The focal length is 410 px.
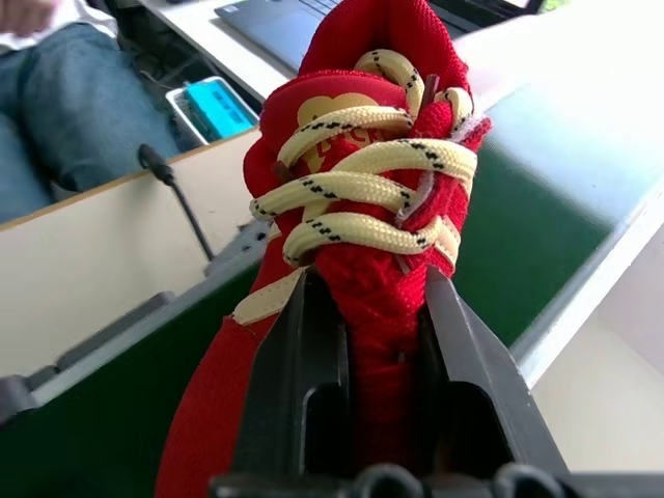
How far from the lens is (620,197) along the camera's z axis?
152mm

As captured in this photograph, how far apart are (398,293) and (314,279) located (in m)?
0.016

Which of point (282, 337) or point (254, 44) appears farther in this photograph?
point (254, 44)

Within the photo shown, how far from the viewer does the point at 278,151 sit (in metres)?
0.093

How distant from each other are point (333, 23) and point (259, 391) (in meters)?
0.088

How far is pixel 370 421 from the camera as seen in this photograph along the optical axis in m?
0.066

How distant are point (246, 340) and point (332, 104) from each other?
0.053 m

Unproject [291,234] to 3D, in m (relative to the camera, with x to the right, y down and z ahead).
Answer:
(-0.007, -0.003, 0.076)

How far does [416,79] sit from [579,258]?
8.8 cm

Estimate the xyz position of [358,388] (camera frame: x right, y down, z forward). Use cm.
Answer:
(0.4, 2.2, 6.6)

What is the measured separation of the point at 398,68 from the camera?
0.306 feet

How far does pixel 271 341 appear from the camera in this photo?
0.066 metres

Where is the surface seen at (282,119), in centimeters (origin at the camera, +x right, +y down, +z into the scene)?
(-1.1, -2.9, 9.3)

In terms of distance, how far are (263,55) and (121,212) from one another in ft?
1.147

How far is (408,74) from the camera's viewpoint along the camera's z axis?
0.092 metres

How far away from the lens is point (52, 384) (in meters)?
0.127

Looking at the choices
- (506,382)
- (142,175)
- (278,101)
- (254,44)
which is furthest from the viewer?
(254,44)

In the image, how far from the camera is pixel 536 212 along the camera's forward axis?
159 mm

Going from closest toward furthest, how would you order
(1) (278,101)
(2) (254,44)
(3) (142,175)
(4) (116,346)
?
(1) (278,101) < (4) (116,346) < (3) (142,175) < (2) (254,44)

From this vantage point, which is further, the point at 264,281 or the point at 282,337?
the point at 264,281

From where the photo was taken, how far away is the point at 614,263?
0.422 feet

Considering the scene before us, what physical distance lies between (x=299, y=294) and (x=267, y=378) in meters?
0.016

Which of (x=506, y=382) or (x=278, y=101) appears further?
(x=278, y=101)
